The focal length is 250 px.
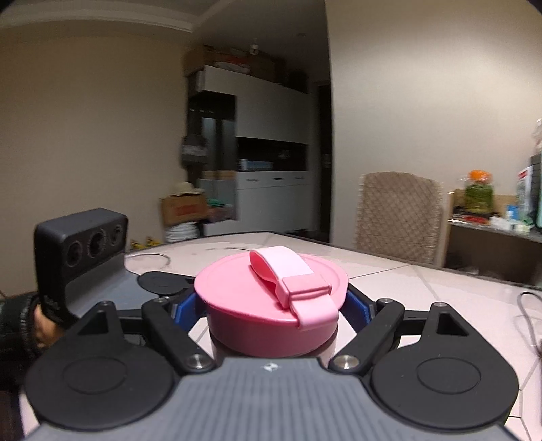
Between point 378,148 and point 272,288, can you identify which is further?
point 378,148

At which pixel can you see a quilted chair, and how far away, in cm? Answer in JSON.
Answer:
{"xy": [400, 217], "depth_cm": 106.4}

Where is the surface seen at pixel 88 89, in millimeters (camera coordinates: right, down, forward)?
(-1578, -1203, 1482)

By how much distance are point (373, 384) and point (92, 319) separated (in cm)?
9.4

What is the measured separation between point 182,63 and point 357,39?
176.6cm

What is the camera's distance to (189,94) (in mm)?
2103

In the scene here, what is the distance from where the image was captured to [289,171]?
2908 mm

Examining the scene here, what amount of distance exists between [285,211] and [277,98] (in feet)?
4.300

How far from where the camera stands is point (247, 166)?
8.598ft

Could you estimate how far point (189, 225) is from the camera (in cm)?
215.0

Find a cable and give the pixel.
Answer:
[527,320]

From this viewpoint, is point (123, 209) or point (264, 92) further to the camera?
point (264, 92)

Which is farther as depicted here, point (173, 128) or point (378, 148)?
point (173, 128)

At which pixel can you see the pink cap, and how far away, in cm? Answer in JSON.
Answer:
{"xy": [257, 305], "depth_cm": 11.0}

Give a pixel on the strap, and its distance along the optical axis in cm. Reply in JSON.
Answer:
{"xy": [291, 282], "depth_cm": 11.1}

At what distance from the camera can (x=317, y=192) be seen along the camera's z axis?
3243 millimetres

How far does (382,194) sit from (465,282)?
2.582ft

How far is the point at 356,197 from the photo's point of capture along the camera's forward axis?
1.370 meters

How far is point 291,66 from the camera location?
2658 millimetres

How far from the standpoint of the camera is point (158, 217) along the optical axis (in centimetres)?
220.7

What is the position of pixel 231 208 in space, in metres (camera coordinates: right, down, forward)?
(-0.394, -0.202, 2.409)
